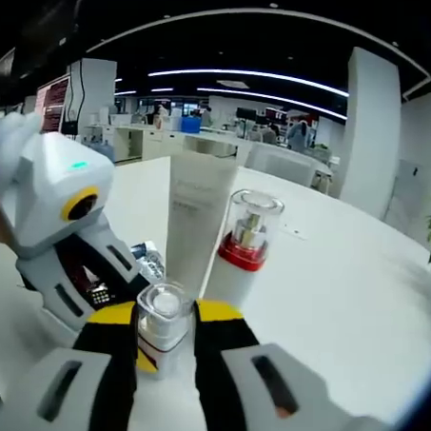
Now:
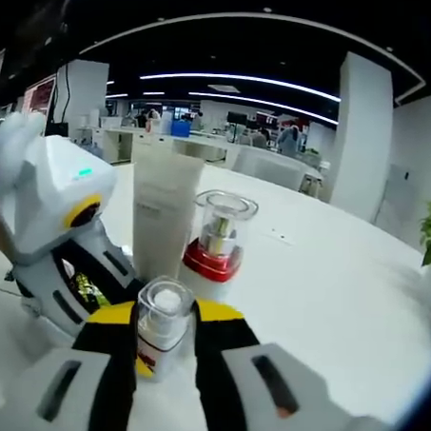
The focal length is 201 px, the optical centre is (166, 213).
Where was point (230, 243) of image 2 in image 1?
[261, 236]
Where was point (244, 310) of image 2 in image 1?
[263, 301]
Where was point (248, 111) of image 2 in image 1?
[257, 107]
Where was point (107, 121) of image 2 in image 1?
[117, 118]
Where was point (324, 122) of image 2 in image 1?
[333, 117]
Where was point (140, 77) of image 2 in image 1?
[148, 74]
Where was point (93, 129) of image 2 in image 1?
[103, 127]
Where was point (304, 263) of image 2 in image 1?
[317, 257]
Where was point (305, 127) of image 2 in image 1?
[315, 122]
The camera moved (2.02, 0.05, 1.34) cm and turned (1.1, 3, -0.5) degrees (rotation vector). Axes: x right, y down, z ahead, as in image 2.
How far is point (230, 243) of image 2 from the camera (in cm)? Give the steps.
In image 1: (261, 236)
Lens distortion: too large to triangulate
Depth by eye ≈ 12.3 cm
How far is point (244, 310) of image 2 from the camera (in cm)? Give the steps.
In image 1: (263, 301)
Lens distortion: too large to triangulate
Depth by eye ≈ 23.5 cm
